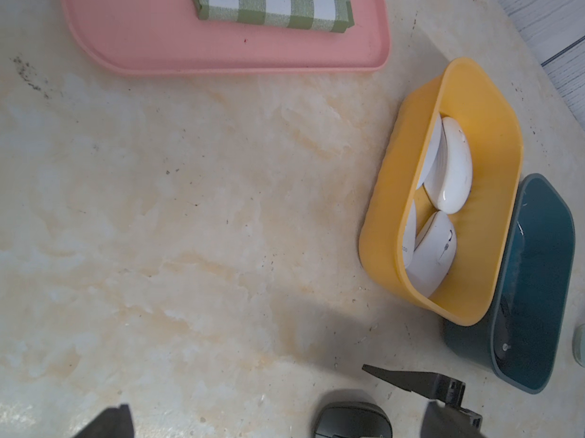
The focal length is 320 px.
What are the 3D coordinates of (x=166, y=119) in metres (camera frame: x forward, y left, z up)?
(0.238, 0.097, 0.070)

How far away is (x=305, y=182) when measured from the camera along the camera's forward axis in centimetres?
30.7

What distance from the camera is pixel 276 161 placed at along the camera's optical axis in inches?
11.45

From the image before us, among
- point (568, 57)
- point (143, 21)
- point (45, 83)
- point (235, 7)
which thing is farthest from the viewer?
point (568, 57)

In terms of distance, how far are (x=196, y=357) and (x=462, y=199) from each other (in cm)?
33.7

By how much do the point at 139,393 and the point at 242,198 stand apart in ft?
0.53

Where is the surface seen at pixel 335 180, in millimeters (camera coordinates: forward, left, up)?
(328, -42, 35)

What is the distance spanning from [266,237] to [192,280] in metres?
0.07

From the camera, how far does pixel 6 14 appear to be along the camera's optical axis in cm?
18.8

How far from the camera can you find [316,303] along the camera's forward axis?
30.8cm

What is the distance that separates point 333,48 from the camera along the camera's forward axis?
12.95 inches

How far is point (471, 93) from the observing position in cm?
37.2

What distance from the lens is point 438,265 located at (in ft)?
1.20

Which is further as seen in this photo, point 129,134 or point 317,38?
point 317,38

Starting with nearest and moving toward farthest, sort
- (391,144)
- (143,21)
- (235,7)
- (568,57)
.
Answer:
(143,21) → (235,7) → (391,144) → (568,57)

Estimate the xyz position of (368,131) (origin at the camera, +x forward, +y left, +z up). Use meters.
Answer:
(0.356, -0.081, 0.087)

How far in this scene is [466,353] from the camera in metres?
0.39

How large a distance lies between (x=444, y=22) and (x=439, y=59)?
0.05m

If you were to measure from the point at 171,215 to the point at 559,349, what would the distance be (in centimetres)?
70.5

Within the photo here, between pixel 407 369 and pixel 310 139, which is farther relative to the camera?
pixel 407 369

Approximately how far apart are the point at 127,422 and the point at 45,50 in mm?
224

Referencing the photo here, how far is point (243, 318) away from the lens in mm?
266
